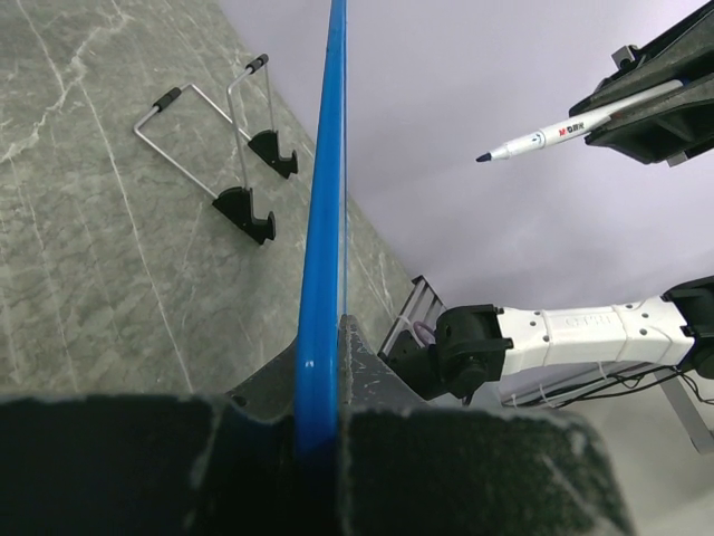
How far does the surface at (x=367, y=89) lie from the point of view of this shot?

72.8 centimetres.

How far does the surface at (x=443, y=321) lie from the point of view of this shot?

51.2 centimetres.

How far does the surface at (x=598, y=105) lie from the point of view of this shot?

21.6 centimetres.

How far does the surface at (x=644, y=484) lie from the point of view of this shot?

89.5 centimetres.

How far does the surface at (x=502, y=277) lie from the point of view of this shot?

77.4 centimetres.

How far does the surface at (x=652, y=421) lie from the point of view of this shot?

86.1 centimetres.

